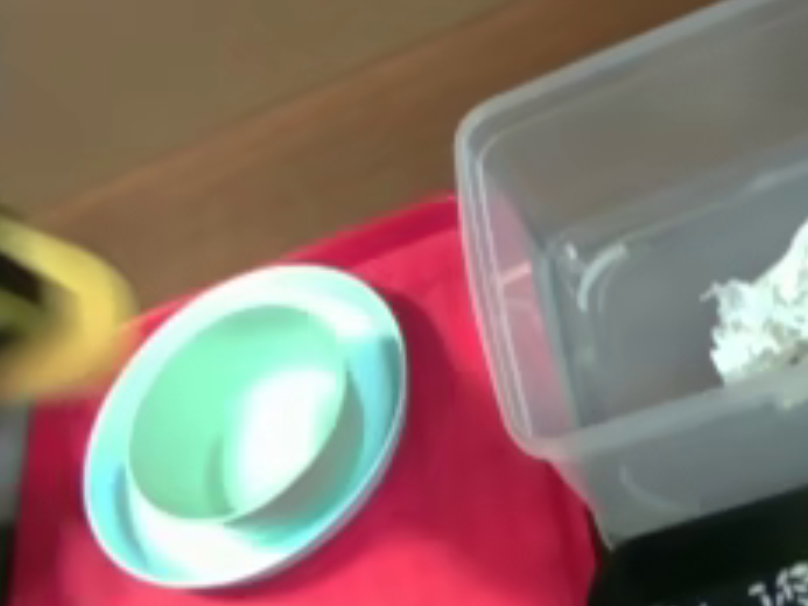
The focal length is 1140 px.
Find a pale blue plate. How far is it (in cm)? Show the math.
Location: (180, 555)
Opposite edges: (115, 563), (380, 298)
Size in pixels = √((380 - 115)² + (563 - 298)²) = 375 px
Real size ≈ 18.3 cm
Depth = focal length × real size / size in pixels = 1140 × 18.3 / 375 = 55.6 cm
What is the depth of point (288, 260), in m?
0.628
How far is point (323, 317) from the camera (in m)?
0.576
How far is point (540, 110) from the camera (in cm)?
49.0
